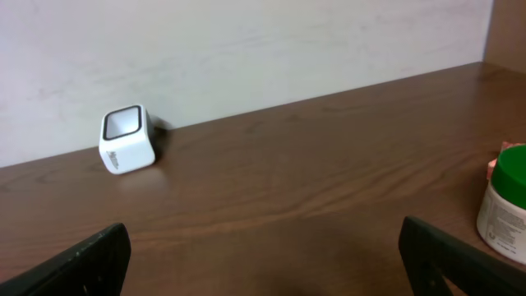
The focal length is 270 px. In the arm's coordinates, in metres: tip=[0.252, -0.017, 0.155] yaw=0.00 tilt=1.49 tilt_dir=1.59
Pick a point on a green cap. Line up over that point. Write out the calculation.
Green cap: at (508, 177)
Where the gripper would land: below the picture
Offset right in the picture ≈ 0.185 m
Offset up in the picture ≈ 0.110 m
Picture right, in the arm's axes = (cos(yaw), sin(yaw)) = (cos(0.00), sin(0.00)) = (1.000, 0.000)
Picture up, in the arm's axes = (-sin(yaw), cos(yaw)) = (0.000, 1.000)
Move = offset right × picture right + offset up × picture up = 0.185 × (1.000, 0.000) + 0.110 × (0.000, 1.000) = (0.185, 0.110) m
New position = tip + move = (0.252, -0.017) + (0.185, 0.110) = (0.437, 0.093) m
Distance to move = √(0.185² + 0.110²) = 0.215 m
Already lined up (within 0.02 m)? 0.215 ≥ 0.02, so no
